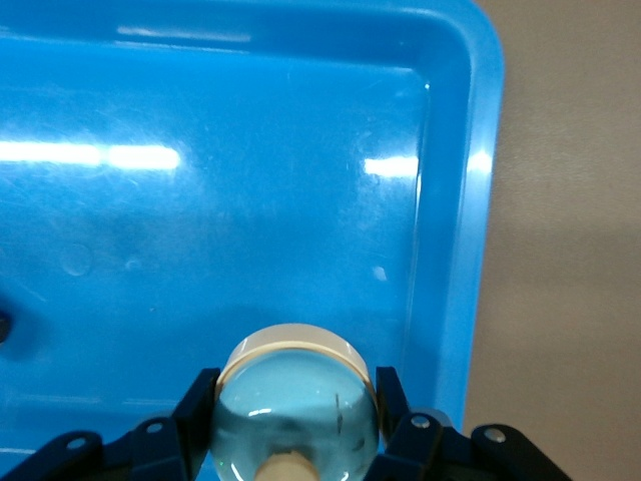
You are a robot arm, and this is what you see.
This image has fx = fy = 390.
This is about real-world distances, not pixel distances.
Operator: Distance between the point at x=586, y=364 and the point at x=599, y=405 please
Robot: About 1 inch.
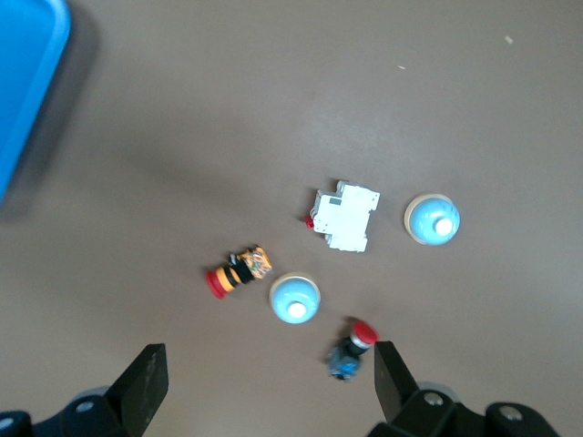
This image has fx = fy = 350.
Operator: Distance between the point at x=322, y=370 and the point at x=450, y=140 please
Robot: About 14 inches.
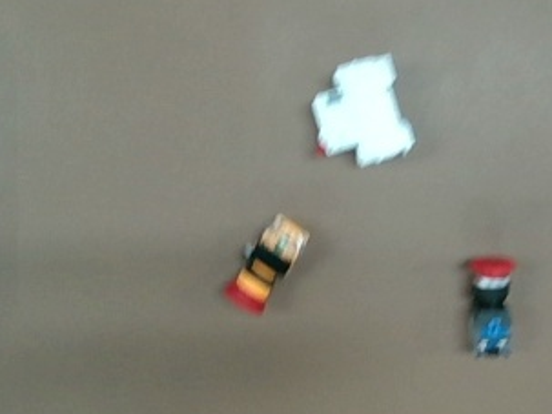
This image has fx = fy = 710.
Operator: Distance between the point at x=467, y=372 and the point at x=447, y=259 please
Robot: About 4 inches.
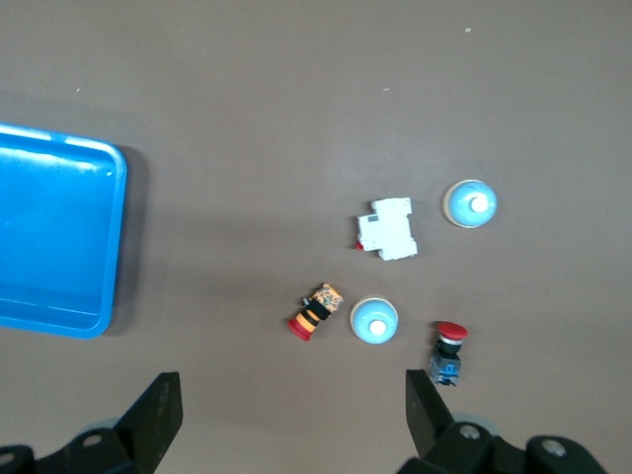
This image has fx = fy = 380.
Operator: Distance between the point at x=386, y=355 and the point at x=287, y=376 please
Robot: About 6 inches.
